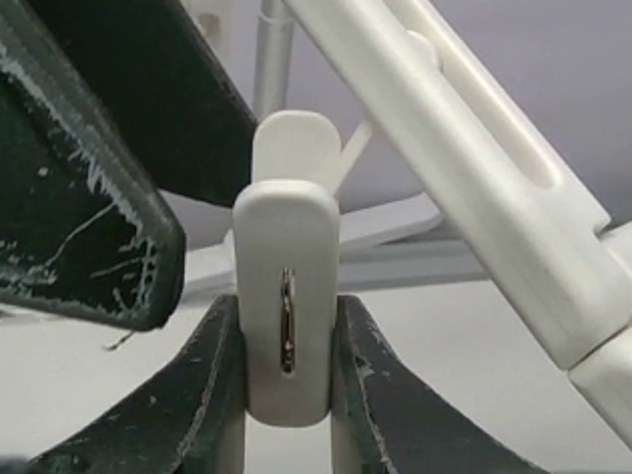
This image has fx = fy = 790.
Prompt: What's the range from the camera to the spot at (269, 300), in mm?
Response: 115 mm.

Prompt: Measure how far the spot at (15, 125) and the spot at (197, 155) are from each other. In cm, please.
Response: 6.4 cm.

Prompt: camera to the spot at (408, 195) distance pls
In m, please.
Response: 0.738 m.

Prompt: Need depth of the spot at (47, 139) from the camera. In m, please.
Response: 0.082 m.

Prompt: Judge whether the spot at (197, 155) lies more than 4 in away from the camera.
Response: Yes.

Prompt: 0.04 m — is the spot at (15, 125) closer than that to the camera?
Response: No.

